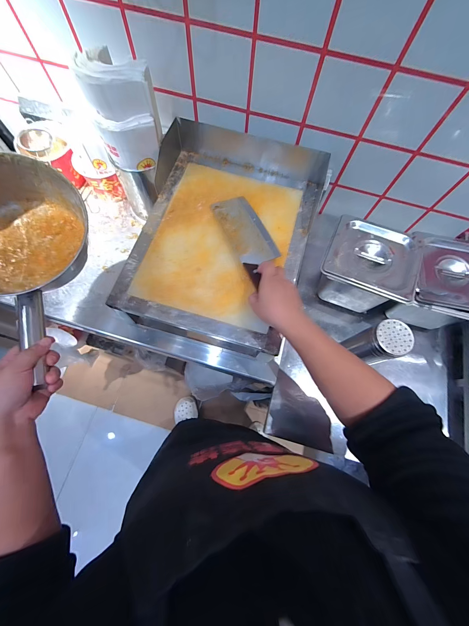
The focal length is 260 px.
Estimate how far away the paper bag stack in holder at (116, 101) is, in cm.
48.4
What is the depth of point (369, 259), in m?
0.503
